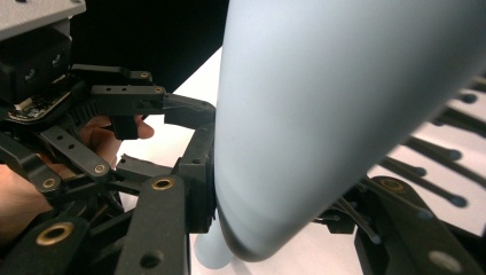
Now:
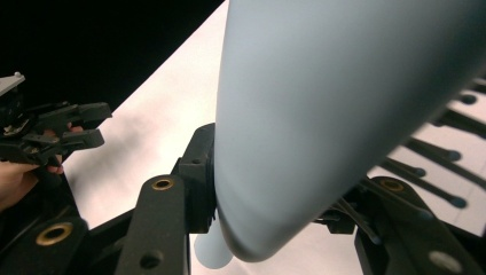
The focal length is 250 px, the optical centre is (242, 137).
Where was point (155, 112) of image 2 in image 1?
hidden
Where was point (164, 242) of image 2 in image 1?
on the gripper
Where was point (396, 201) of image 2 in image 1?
on the gripper
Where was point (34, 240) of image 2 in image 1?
on the gripper
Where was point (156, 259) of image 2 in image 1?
on the gripper
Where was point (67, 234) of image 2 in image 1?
on the gripper
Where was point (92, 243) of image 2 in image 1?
on the gripper
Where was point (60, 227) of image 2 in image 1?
on the gripper
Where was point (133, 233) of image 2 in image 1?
on the gripper
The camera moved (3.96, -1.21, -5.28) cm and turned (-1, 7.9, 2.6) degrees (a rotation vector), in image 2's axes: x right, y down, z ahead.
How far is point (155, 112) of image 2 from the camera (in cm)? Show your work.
In image 1: hidden, so can't triangulate
Depth: about 41.7 cm
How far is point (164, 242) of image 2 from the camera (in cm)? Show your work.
In image 1: it moves with the camera, so can't triangulate
Depth: about 5.4 cm
